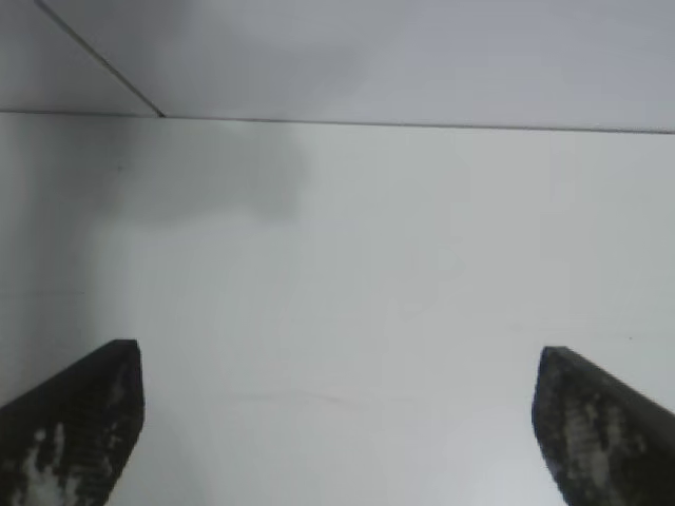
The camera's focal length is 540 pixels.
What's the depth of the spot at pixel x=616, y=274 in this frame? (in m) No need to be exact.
0.36
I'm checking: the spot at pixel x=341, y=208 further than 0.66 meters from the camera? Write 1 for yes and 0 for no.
0
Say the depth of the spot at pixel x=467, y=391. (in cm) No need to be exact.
36
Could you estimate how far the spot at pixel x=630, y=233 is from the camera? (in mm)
365
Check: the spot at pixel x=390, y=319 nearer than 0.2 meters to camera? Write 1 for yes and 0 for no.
0
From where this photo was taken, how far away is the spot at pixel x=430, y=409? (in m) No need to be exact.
0.36
